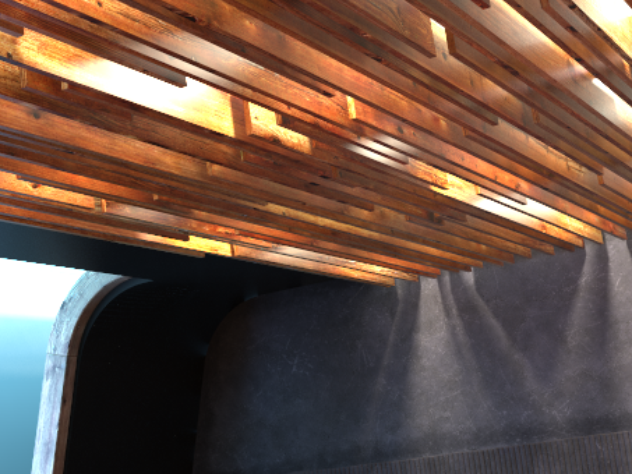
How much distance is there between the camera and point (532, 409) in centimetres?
823

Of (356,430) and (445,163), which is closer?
(445,163)

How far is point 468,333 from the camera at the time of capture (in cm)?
849

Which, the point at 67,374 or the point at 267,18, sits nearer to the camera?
the point at 267,18

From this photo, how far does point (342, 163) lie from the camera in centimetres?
513

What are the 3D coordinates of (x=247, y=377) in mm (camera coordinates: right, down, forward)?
(-517, 1049, 9246)

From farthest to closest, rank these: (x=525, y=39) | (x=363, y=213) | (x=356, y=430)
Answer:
1. (x=356, y=430)
2. (x=363, y=213)
3. (x=525, y=39)

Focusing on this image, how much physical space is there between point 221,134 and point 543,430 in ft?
14.8

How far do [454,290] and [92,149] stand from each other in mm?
4591

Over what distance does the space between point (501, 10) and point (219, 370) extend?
589cm

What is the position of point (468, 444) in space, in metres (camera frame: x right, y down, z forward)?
(1.02, 1.39, 8.40)

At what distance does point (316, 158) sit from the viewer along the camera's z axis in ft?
16.2

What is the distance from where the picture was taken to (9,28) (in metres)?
3.19

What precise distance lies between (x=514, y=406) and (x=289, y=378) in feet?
5.59

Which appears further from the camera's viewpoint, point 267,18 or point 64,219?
point 64,219

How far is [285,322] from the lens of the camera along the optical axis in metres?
9.16

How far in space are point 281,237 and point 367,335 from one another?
8.29ft

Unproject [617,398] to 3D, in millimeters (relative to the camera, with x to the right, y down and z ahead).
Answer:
(1909, 1017, 7994)

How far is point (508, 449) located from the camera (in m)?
8.26

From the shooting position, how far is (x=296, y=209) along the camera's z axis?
5.80 m

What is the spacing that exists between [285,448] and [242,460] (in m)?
0.38

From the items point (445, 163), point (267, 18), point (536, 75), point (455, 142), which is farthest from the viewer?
point (445, 163)

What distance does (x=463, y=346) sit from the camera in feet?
27.9
